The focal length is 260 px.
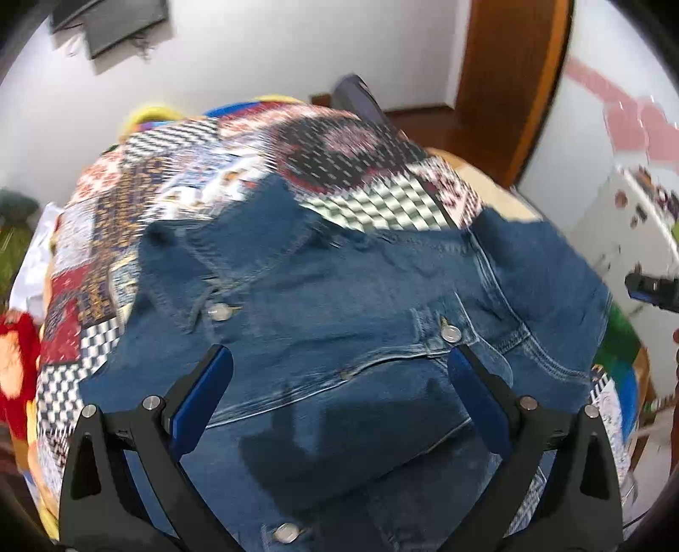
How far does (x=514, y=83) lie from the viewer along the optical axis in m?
1.08

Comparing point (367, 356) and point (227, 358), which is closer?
point (227, 358)

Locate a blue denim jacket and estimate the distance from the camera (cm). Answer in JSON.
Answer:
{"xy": [340, 297], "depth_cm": 23.8}

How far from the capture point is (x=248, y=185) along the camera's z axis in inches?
12.21

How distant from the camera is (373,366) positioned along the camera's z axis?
0.20 metres

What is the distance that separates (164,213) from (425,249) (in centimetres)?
32.3

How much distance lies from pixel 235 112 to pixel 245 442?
2.167ft

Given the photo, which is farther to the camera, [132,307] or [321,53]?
[321,53]

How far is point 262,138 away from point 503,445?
473 millimetres

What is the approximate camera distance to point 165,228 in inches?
8.76

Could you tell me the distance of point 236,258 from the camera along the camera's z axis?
0.24 meters

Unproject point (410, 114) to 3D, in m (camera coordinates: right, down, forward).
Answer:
(0.553, -1.241, 1.725)

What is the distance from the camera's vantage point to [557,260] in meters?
0.23

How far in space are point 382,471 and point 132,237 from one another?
394mm

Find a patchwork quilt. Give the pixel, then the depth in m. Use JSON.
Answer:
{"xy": [348, 170], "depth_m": 0.359}

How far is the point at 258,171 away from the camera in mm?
328

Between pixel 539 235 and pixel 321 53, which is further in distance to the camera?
pixel 321 53

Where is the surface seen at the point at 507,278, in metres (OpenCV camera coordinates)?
(0.151, 0.005, 0.200)

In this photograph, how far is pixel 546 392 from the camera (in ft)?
0.50

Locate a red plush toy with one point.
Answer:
[13, 361]

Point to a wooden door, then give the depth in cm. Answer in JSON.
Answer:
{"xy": [509, 85], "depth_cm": 113.1}
